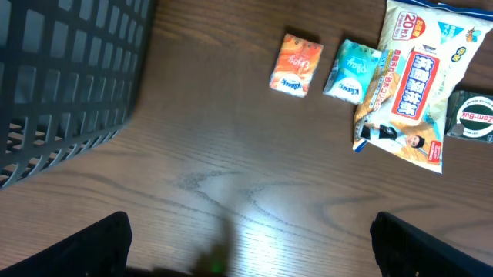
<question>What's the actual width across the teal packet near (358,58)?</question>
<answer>Around 5.2 cm.</answer>
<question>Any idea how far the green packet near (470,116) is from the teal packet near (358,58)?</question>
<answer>Around 17.6 cm.</answer>
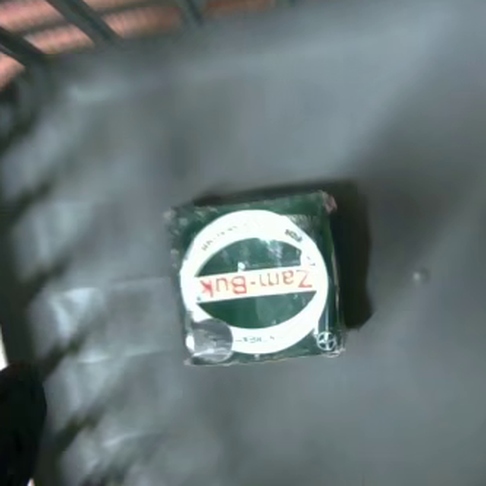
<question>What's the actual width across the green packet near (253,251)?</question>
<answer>Around 6.1 cm.</answer>
